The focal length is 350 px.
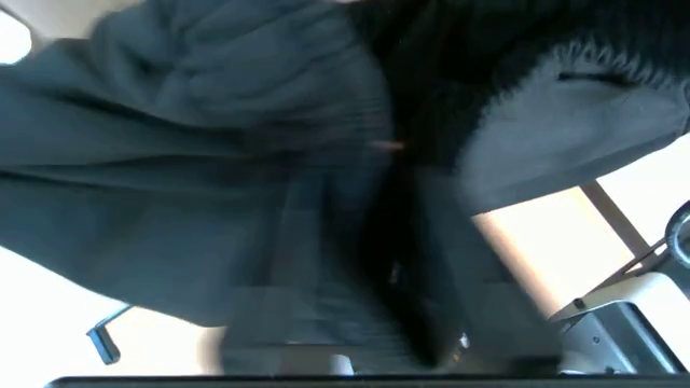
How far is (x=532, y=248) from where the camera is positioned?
4.545 ft

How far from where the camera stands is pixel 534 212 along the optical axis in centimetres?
141.8

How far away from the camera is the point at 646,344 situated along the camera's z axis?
370 mm

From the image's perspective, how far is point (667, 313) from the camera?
360mm

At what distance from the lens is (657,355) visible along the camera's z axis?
36.6 cm

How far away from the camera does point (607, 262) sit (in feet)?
4.592

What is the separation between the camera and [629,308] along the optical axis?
1.237 ft

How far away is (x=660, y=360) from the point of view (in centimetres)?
36.4

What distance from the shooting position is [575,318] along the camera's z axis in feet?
1.302
